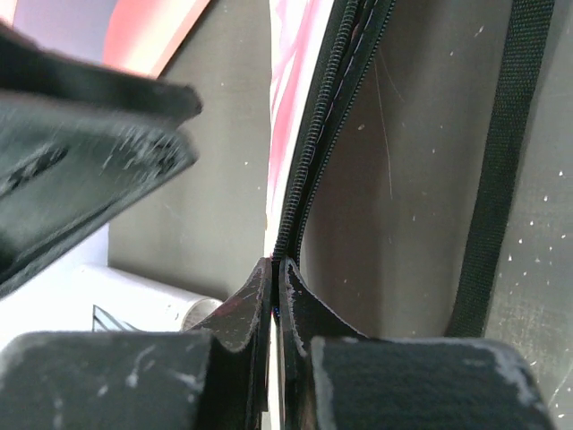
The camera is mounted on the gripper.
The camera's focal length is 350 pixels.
Question: What distance separates the spot at pixel (2, 161) from the camera? [cm] No need to be exact.
Answer: 9

Question: Does the spot at pixel (417, 178) or the spot at pixel (223, 16) sit farther from the camera?
Answer: spot at pixel (223, 16)

Question: Tell me the distance between the camera and the spot at pixel (293, 310). [cm] No need to be exact.
Answer: 9

Question: how much further back is the spot at pixel (400, 140) compared to the spot at pixel (491, 47)
[cm] No need to be exact.
Answer: 4

Question: depth from camera for the spot at pixel (457, 275)
[cm] No need to be exact.
Answer: 23

Question: Calculate the distance from the spot at pixel (293, 310) to the spot at pixel (491, 47). [cm] No need to be exact.
Answer: 22

